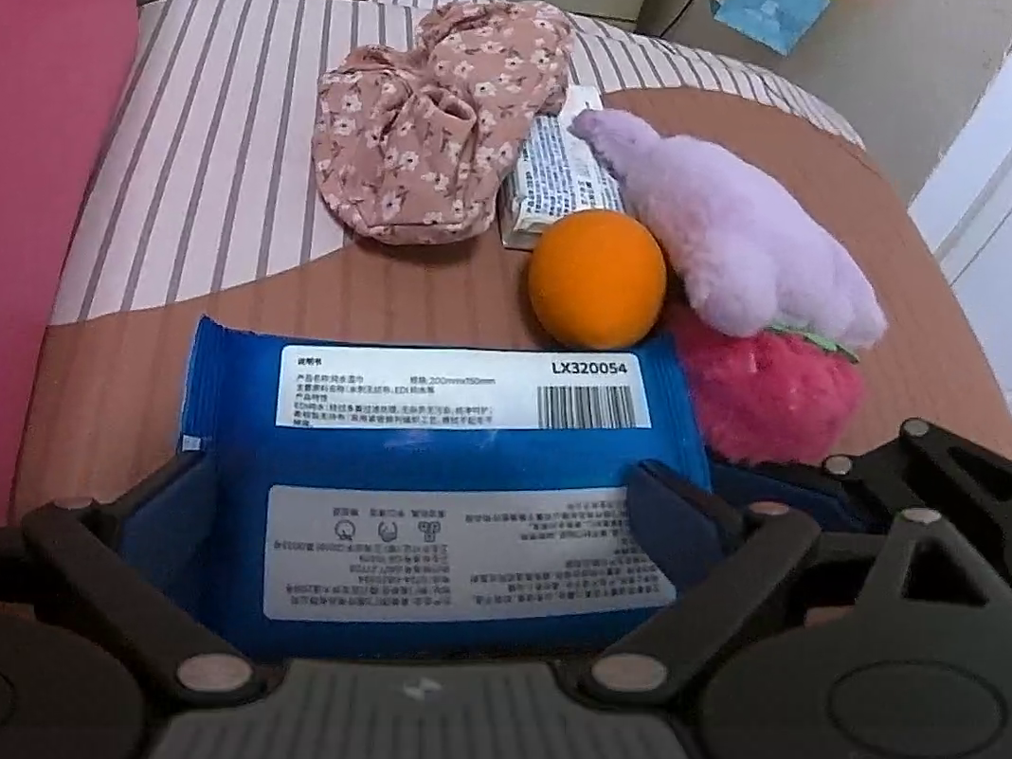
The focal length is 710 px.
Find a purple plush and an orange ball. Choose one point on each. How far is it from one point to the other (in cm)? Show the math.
Purple plush: at (753, 260), depth ≈ 16.5 cm
Orange ball: at (596, 280), depth ≈ 17.9 cm
Offset across the image ≈ 3.9 cm
Depth offset = 17.9 - 16.5 = 1.4 cm
Total distance = √(offset across the image² + depth offset²) = √(3.9² + 1.4²) = 4.1 cm
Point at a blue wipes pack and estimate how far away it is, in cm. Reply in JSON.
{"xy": [406, 498], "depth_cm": 15.0}
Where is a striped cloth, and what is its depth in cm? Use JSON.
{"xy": [201, 195], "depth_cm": 21.9}
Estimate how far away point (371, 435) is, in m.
0.157
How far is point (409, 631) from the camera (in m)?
0.135
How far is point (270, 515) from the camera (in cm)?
14.4
